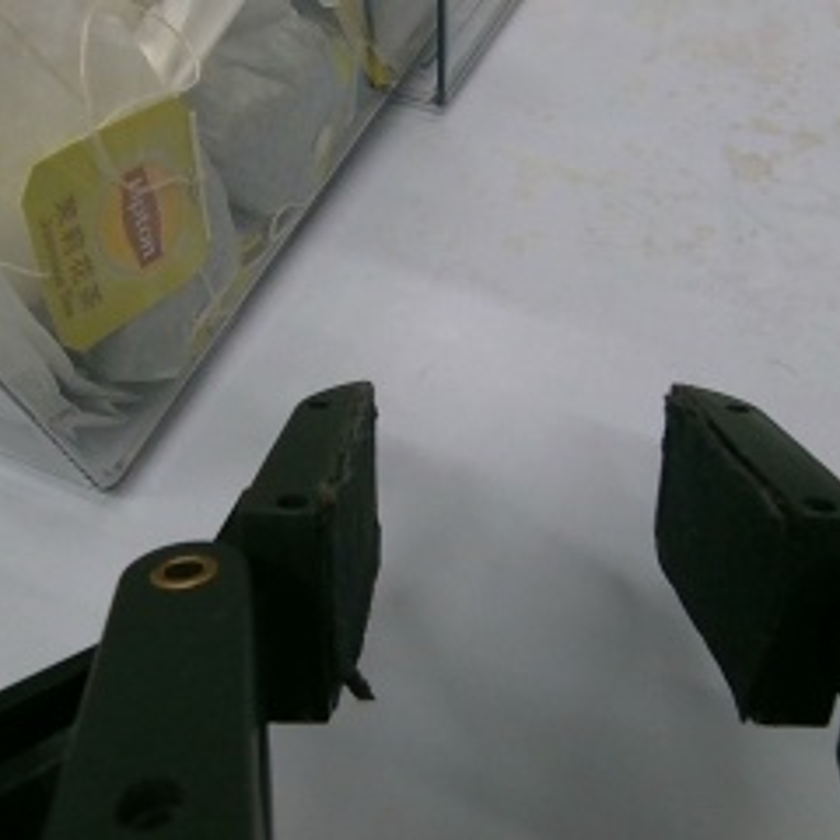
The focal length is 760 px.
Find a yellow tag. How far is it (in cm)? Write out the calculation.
Position in the image: (110, 201)
Edges: (99, 130), (144, 310)
Size in the image = √((144 - 99)² + (310 - 130)²) = 186 px
True size ≈ 2.6 cm
Distance = focal length · true size / size in the image = 760 · 2.6 / 186 = 10.6 cm
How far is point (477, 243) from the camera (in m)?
0.157
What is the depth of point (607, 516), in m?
0.124
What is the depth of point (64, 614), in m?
0.114
